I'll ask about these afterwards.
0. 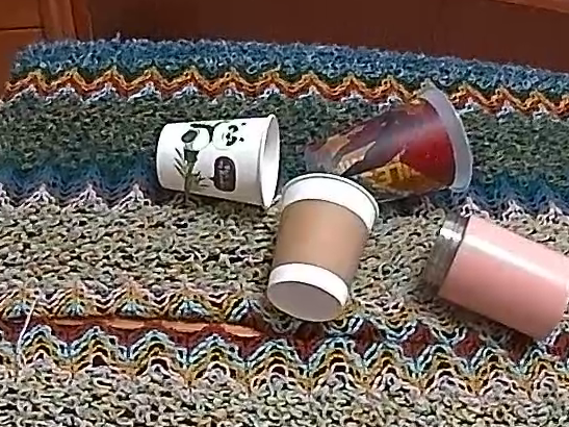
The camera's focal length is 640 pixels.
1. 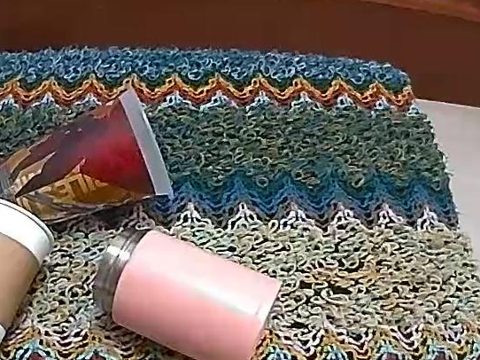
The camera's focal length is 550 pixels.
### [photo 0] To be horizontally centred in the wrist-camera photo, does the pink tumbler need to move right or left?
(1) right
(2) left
(2)

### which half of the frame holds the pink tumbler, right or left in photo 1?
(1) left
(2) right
(1)

